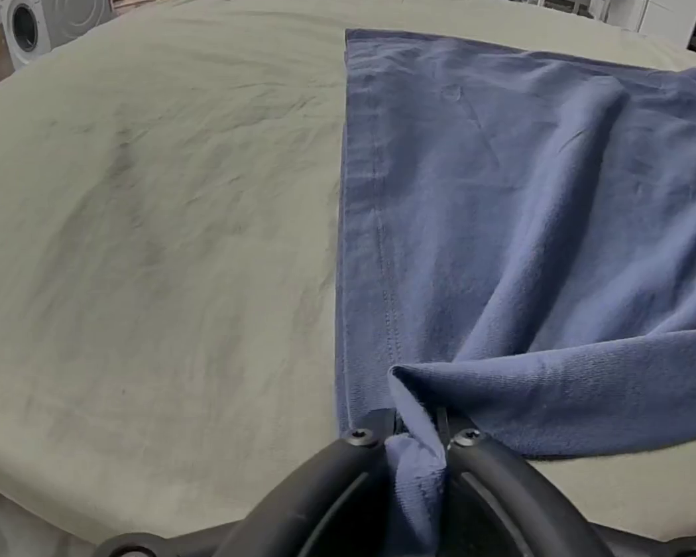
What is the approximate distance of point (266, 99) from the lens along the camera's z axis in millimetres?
291

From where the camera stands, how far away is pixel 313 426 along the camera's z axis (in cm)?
14.2

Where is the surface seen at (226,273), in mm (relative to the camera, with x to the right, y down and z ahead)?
(-62, -2, 188)

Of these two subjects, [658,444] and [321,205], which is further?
[321,205]

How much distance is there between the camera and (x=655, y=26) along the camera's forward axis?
6.218ft

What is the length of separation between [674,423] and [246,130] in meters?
0.314

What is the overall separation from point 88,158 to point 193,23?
47.8 centimetres

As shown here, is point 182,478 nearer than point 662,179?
Yes

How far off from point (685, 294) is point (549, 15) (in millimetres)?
880

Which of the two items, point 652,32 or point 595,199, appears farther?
point 652,32

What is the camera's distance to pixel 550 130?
0.846 ft

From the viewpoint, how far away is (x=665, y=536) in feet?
0.297

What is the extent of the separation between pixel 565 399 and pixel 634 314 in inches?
2.54

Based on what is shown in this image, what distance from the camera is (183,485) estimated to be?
0.126 metres

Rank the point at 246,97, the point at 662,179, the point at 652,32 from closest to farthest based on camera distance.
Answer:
the point at 662,179
the point at 246,97
the point at 652,32

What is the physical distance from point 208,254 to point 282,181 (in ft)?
0.219

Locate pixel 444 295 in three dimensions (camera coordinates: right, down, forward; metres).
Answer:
(0.045, 0.008, 0.174)

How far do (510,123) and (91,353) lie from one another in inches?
12.51

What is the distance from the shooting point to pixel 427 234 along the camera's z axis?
0.198 m

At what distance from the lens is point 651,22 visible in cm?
194.1

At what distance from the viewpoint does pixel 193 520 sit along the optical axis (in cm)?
11.7

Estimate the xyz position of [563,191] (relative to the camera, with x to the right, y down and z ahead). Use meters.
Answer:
(0.134, -0.054, 0.205)

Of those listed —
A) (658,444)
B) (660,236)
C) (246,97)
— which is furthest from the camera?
(246,97)
